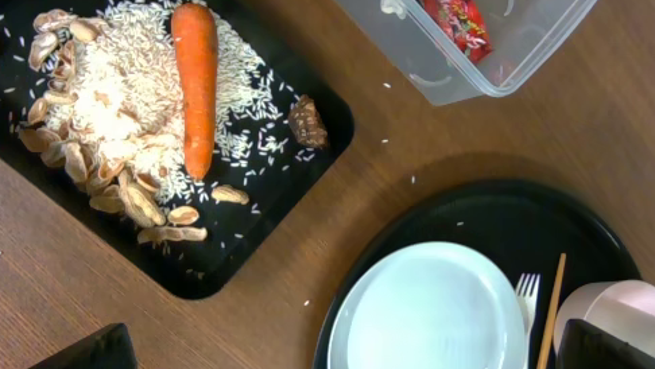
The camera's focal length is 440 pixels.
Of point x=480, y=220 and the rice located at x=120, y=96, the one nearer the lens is the rice located at x=120, y=96.
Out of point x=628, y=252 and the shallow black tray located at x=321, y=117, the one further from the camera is point x=628, y=252.
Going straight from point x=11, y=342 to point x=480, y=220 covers 382 mm.
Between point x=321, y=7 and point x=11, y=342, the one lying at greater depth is point x=321, y=7.
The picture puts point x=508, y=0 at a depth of 424 mm.
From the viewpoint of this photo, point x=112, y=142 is 322 mm away.
